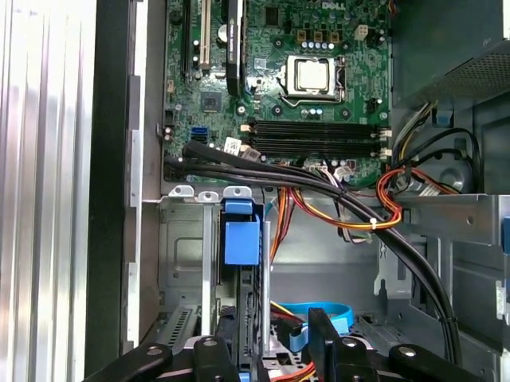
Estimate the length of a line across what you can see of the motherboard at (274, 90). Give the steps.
Actual span ≈ 24.5 cm
Endpoints: (165, 90), (388, 92)
Span in the image = √((388 − 165)² + (92 − 90)²) = 223 px
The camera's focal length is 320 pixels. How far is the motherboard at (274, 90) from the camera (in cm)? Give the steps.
Depth = focal length × actual span ÷ span in the image = 320 × 24.5 ÷ 223 = 35.2 cm
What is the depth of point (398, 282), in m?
0.301
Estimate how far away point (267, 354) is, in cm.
20.4
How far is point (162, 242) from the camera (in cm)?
34.1
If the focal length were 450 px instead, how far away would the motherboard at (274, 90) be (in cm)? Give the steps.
Depth = focal length × actual span ÷ span in the image = 450 × 24.5 ÷ 223 = 49.4 cm
